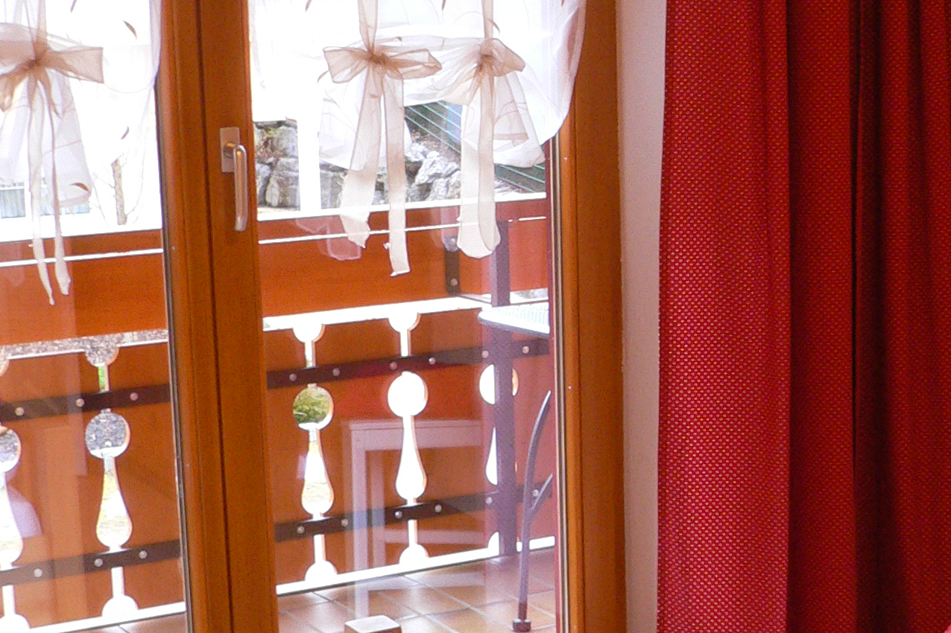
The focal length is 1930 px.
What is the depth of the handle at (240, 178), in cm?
286.8
